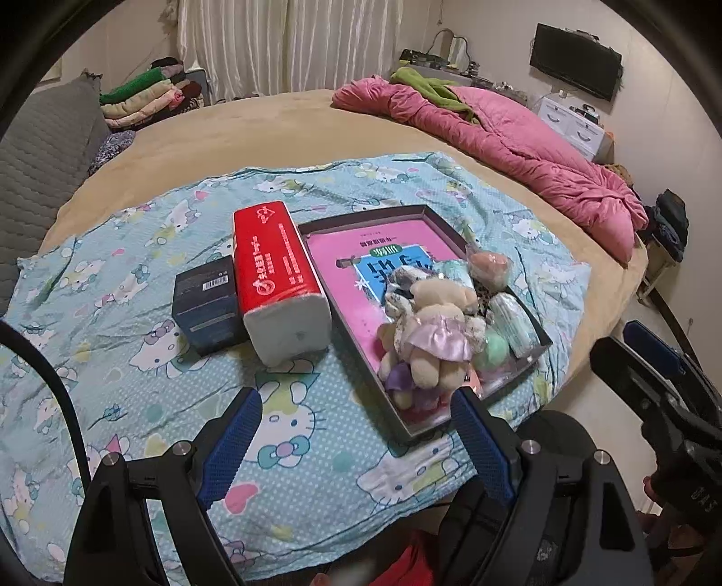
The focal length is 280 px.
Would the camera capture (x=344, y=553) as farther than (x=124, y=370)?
No

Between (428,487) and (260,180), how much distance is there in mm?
595

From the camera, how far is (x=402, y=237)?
16.13 inches

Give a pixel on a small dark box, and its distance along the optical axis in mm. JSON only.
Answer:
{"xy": [208, 302], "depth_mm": 241}

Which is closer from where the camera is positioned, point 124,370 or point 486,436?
point 486,436

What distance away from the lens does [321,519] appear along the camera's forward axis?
19.1 cm

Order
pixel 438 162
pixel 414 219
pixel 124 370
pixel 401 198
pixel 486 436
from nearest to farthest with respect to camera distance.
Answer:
pixel 486 436 < pixel 124 370 < pixel 414 219 < pixel 401 198 < pixel 438 162

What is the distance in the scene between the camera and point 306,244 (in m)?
0.364

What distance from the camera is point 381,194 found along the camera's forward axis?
492 mm

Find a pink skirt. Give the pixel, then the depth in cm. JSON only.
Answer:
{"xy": [432, 328], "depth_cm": 20.8}

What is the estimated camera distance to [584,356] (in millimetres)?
331

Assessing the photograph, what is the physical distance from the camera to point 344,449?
22.9 centimetres

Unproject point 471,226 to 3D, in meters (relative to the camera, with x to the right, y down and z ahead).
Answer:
(0.187, -0.147, 0.415)

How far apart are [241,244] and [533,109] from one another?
2425 mm

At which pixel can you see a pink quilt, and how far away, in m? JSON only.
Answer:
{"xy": [518, 153], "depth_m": 0.620}

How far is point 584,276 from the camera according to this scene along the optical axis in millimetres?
379

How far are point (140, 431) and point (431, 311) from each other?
314mm

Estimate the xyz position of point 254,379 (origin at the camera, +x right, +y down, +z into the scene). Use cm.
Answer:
(-10.6, 6.6, 26.5)

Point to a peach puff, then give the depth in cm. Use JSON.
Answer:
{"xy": [489, 266], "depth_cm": 30.1}

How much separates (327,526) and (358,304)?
0.788 ft

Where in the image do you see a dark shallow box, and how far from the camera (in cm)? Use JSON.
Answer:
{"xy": [456, 235], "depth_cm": 39.2}

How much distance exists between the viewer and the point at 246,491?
19.3cm

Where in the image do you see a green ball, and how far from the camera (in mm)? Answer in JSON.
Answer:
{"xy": [489, 354], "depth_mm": 252}
